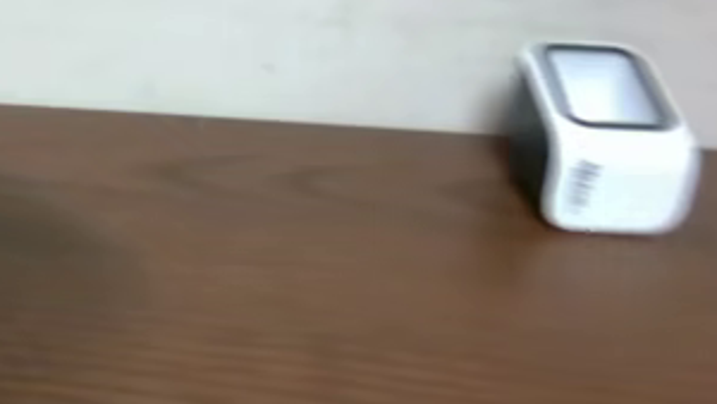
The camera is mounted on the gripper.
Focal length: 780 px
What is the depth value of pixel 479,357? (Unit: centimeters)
roughly 39.2cm
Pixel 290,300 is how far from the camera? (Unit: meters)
roughly 0.408m
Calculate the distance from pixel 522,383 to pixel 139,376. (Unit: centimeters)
roughly 17.9cm
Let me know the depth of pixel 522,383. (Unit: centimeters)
roughly 38.1cm
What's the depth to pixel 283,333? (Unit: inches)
roughly 15.1in
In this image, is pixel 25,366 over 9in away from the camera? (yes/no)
yes
